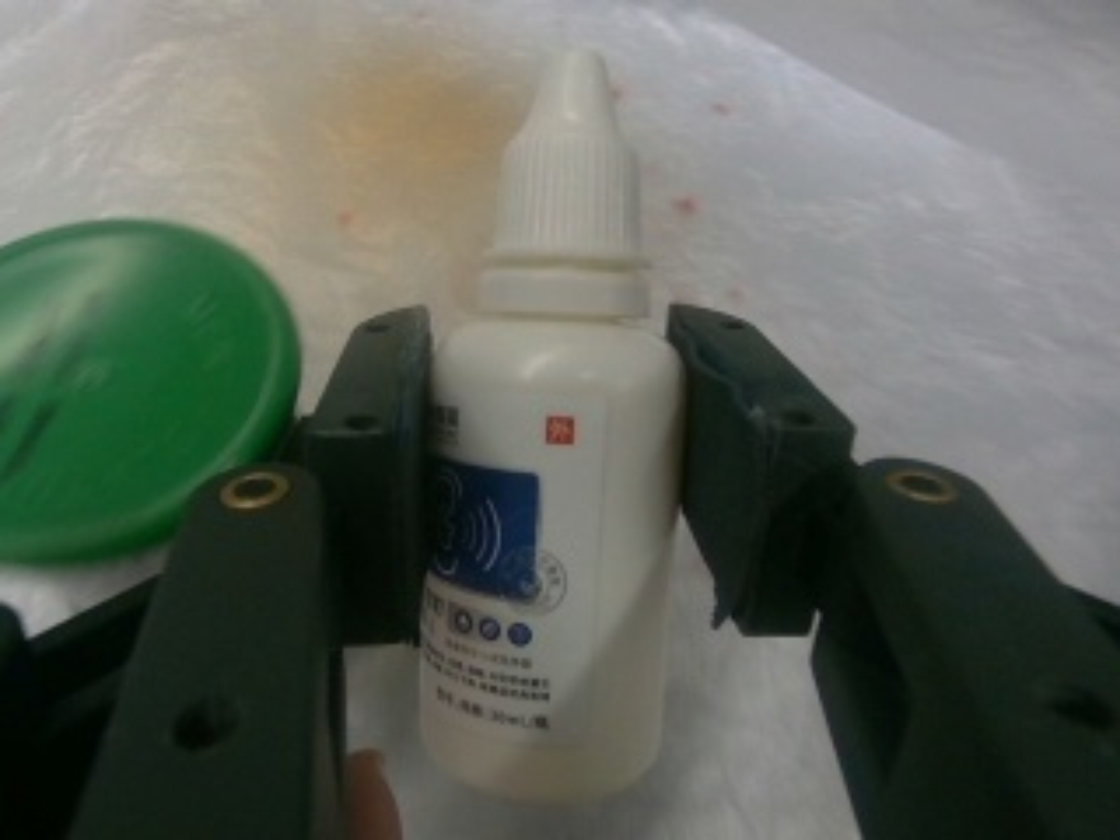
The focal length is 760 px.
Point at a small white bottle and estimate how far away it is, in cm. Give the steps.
Pixel: (554, 526)
Endpoints: (435, 418), (680, 432)
Apparent size = sqrt((680 - 435)**2 + (432 - 418)**2) = 245 px
Physical size ~ 2.7 cm
Depth = focal length * physical size / apparent size = 760 * 2.7 / 245 = 8.4 cm
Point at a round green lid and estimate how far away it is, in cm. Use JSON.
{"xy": [82, 383], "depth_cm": 7.2}
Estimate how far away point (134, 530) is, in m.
0.068
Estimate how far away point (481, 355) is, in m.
0.083
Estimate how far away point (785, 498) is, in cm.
6.9
